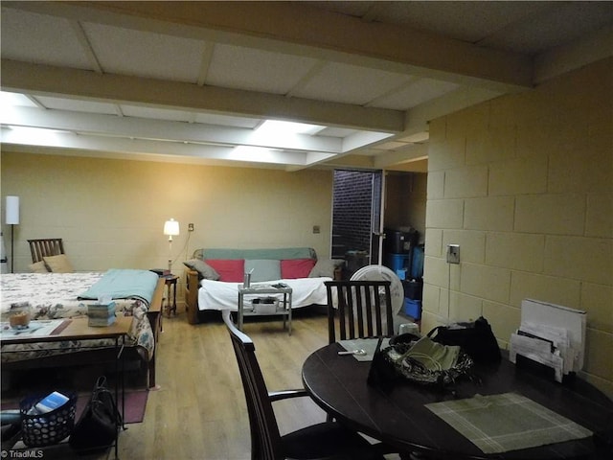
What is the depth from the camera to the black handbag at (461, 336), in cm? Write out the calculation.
Edges: (428, 336), (495, 336)
True span parallel to the image plane: about 30.5 cm
Span in the image = 495 - 428 = 67 px
Focal length: about 370 px
Distance from the camera = focal length * true span / span in the image = 370 * 30.5 / 67 = 168.4 cm
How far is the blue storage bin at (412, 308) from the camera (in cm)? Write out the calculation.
Edges: (412, 299), (412, 319)
True span parallel to the image plane: about 27.7 cm
Span in the image = 319 - 299 = 20 px
Distance from the camera = focal length * true span / span in the image = 370 * 27.7 / 20 = 512.5 cm
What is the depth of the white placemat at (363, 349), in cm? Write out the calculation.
Edges: (338, 342), (389, 341)
True span parallel to the image plane: about 25.3 cm
Span in the image = sqrt((389 - 338)^2 + (342 - 341)^2) = 51 px
Distance from the camera = focal length * true span / span in the image = 370 * 25.3 / 51 = 183.5 cm
